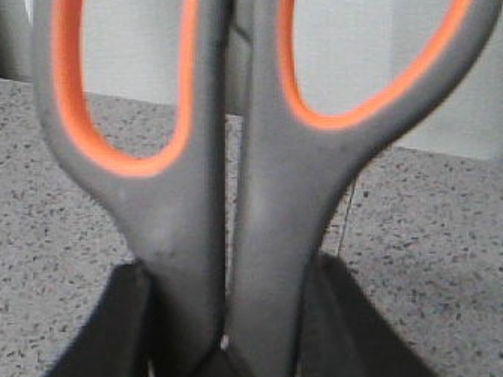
In the tool frame, where vertically is the scissors @ column 227, row 356 compared with the gripper's line of pointing, in centimeters?

0.9 cm down.

Give me the depth of the scissors @ column 227, row 356. (Unit: centimeters)

Approx. 12.3 cm.

